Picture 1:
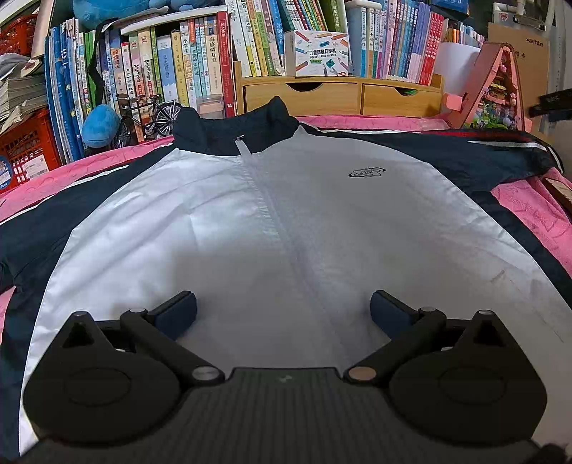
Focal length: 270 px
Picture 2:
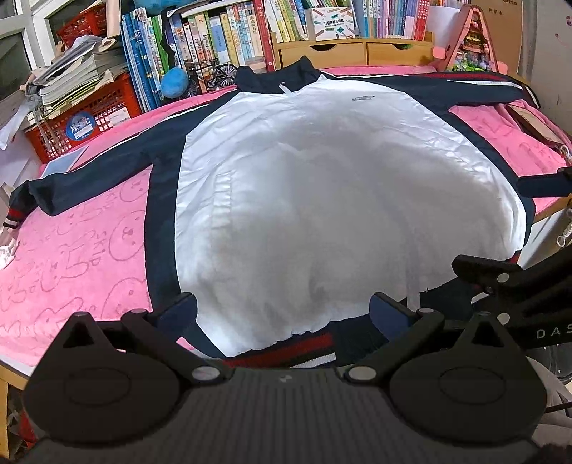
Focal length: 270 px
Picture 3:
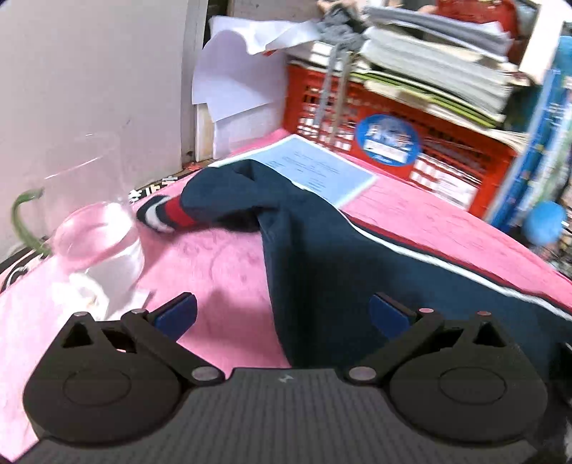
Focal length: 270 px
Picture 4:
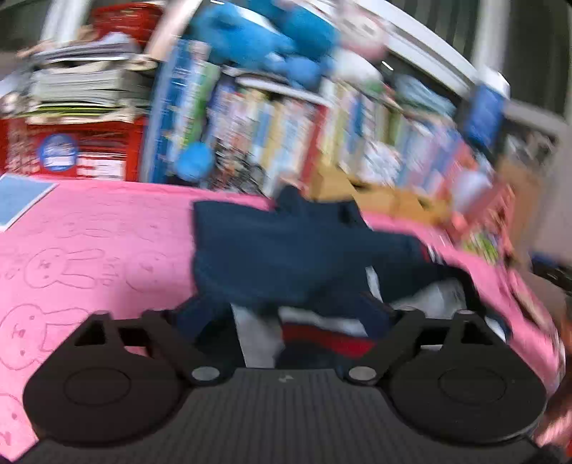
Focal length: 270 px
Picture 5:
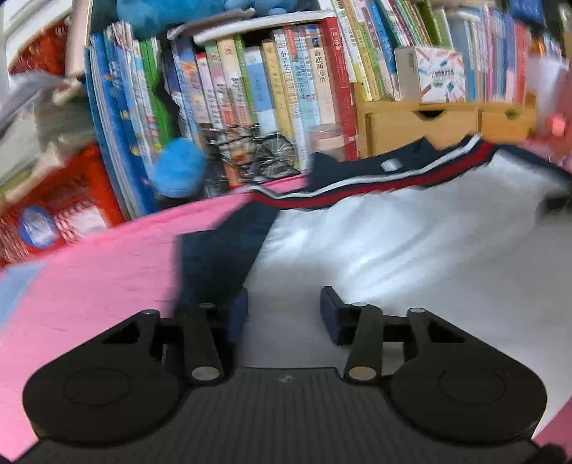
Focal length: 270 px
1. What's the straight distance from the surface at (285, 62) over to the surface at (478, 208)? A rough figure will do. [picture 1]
452 mm
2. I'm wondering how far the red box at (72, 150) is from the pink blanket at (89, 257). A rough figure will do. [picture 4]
264 mm
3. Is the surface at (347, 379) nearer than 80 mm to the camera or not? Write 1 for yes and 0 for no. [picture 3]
1
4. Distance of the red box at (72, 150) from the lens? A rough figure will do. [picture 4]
356 mm
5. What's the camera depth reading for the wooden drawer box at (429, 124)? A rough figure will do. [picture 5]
347 mm
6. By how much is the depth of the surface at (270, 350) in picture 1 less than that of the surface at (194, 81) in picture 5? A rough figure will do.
172 mm
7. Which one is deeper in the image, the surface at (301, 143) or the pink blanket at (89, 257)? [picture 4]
the surface at (301, 143)
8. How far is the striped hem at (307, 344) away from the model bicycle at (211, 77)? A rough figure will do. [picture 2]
651 mm
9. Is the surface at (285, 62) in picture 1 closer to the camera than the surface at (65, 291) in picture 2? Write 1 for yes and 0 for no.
0
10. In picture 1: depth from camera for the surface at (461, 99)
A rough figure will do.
418 mm
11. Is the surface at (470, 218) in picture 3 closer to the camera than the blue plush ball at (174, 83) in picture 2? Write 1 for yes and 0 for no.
1
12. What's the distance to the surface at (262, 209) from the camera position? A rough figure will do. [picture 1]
218 mm
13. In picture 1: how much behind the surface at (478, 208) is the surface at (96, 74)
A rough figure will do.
105 mm
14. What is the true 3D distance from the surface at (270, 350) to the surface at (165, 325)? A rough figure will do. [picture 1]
51 mm
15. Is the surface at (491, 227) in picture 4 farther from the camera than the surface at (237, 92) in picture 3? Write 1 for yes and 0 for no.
1
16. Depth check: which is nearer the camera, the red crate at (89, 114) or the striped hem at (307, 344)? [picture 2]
the striped hem
